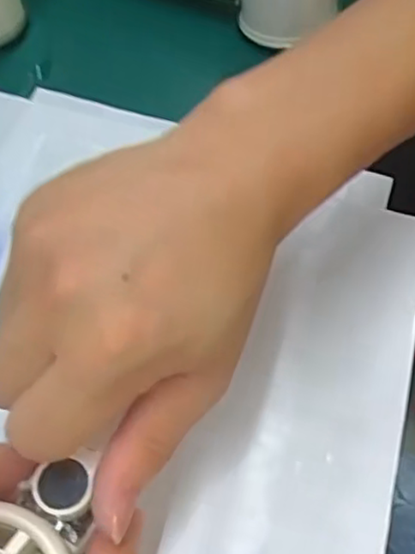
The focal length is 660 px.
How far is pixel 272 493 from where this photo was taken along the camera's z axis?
249mm

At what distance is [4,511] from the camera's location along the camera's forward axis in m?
0.19

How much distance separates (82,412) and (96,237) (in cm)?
4.9

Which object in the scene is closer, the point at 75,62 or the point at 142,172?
the point at 142,172

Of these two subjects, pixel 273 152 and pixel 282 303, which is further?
pixel 282 303

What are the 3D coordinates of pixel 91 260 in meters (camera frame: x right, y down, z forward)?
(-0.032, -0.005, 0.179)

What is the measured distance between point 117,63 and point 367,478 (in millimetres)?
280

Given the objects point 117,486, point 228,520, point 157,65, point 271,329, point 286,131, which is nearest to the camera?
point 117,486

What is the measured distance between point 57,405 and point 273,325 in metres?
0.12

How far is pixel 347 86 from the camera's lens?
22.1cm

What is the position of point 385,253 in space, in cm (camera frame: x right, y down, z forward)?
(8.2, -1.1, 30.9)

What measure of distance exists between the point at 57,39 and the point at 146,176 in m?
0.24

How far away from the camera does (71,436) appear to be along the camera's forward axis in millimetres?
184

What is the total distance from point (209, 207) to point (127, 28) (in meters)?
0.24

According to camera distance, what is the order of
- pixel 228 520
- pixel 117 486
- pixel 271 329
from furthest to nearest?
pixel 271 329 → pixel 228 520 → pixel 117 486

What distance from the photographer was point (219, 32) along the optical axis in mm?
384

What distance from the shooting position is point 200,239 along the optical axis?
0.19 metres

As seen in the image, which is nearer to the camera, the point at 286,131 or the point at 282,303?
the point at 286,131

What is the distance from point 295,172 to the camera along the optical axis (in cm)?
21.0

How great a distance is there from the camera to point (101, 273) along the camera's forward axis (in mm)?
178

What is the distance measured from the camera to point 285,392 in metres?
0.27

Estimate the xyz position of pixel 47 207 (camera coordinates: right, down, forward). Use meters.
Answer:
(-0.047, -0.021, 0.193)

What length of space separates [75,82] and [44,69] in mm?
22
